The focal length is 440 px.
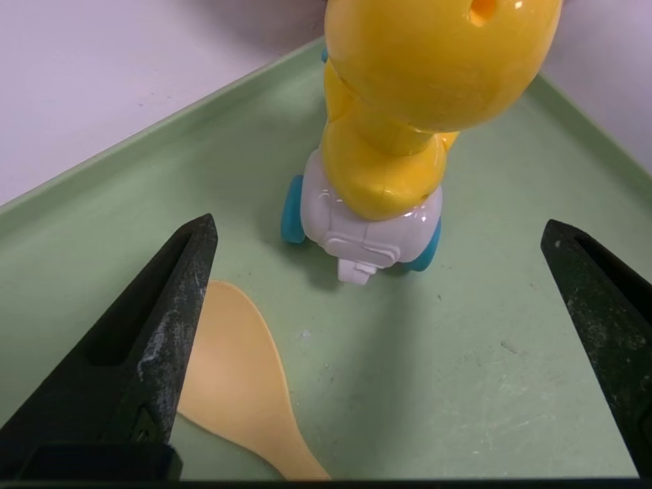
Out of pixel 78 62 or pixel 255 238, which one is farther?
pixel 78 62

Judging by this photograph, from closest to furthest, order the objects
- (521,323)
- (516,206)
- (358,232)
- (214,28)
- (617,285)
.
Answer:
1. (617,285)
2. (358,232)
3. (521,323)
4. (516,206)
5. (214,28)

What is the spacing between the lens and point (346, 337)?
0.532 feet

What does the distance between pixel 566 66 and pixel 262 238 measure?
0.193 m

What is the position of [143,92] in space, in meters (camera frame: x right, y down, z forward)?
(-0.080, -0.067, 0.196)

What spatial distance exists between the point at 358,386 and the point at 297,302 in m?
0.038

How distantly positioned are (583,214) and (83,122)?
223mm

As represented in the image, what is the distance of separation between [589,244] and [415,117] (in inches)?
2.05

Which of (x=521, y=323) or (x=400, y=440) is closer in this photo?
(x=400, y=440)

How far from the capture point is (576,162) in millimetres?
207

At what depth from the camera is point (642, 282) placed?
0.088 meters

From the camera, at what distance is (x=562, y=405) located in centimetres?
16.1

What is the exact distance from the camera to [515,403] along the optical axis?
0.160m

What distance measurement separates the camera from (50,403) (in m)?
0.068

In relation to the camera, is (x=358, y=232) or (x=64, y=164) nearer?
(x=358, y=232)

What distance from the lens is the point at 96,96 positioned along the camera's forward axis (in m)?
0.193

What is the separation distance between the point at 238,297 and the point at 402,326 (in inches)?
2.44

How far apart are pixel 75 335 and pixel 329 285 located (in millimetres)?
90

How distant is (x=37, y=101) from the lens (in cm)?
18.9

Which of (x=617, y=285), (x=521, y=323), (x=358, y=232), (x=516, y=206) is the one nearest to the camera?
(x=617, y=285)

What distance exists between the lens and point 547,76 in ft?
0.696

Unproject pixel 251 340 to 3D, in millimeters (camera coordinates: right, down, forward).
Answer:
(-25, 33, 151)

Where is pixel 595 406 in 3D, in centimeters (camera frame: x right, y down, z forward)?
(10.4, 6.2, 16.2)
